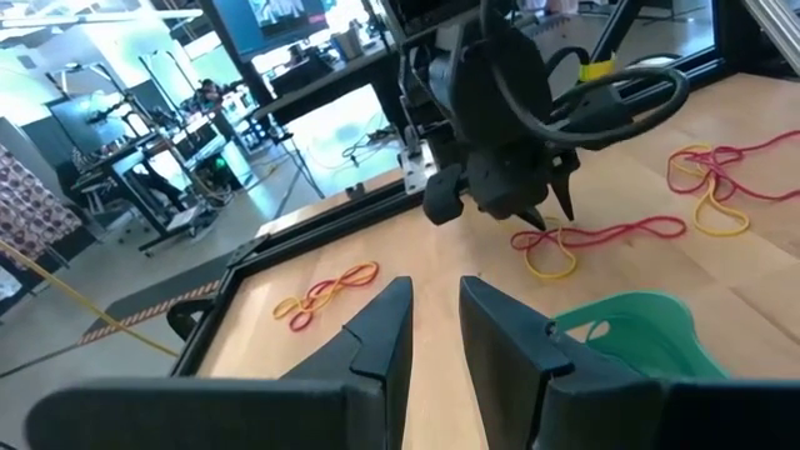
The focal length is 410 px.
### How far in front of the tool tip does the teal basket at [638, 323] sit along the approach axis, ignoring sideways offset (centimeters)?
About 10.1 centimeters along the axis.

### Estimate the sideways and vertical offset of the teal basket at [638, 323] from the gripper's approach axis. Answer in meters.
It's 0.123 meters right and 0.073 meters down in the gripper's frame.

